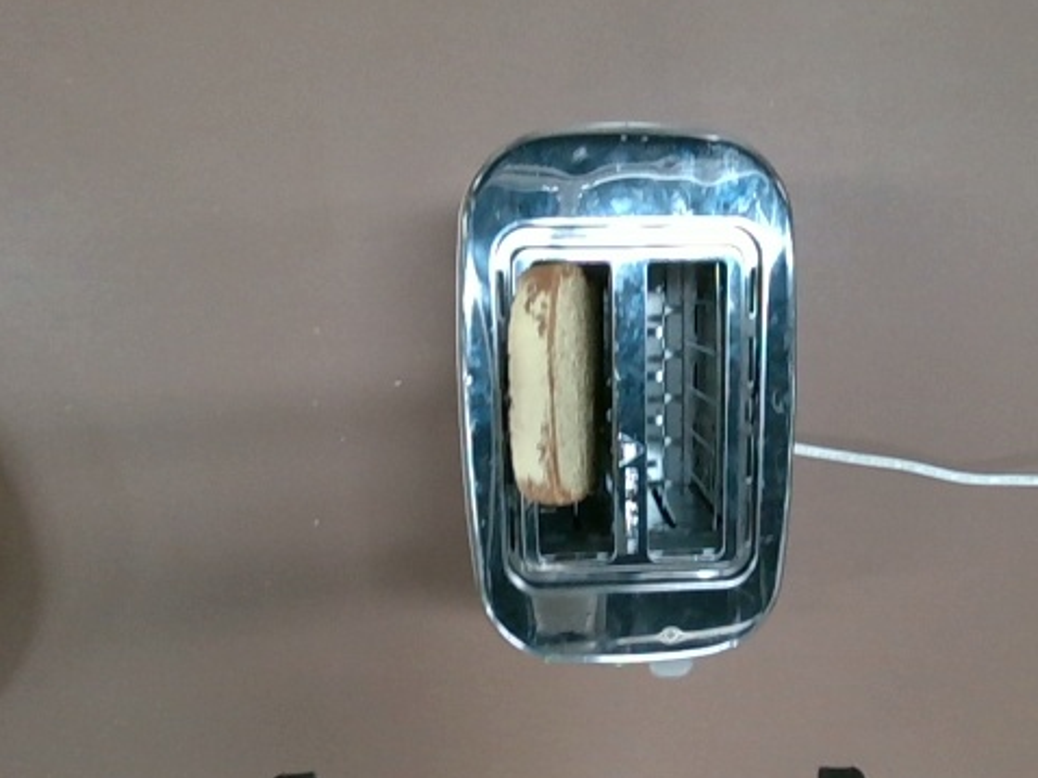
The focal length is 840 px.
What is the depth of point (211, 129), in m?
0.507
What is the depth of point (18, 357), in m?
0.527
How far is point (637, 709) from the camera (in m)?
0.612
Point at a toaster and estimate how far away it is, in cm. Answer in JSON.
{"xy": [626, 605], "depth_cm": 40.0}
